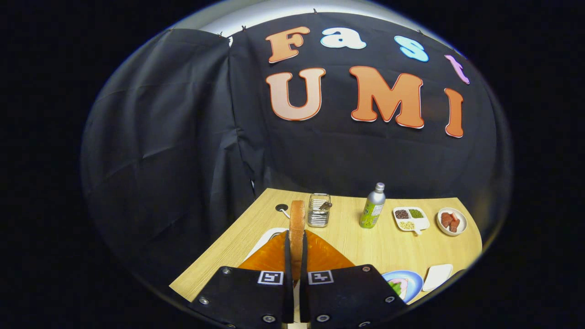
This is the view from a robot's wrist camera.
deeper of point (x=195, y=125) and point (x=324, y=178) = point (x=324, y=178)
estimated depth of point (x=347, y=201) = 64.4 centimetres
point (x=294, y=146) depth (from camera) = 78.7 centimetres
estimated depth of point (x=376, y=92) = 49.6 centimetres
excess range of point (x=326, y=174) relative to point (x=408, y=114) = 30.1 centimetres
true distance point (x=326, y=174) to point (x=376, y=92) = 53.7 centimetres
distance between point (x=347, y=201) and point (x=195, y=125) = 83.3 centimetres
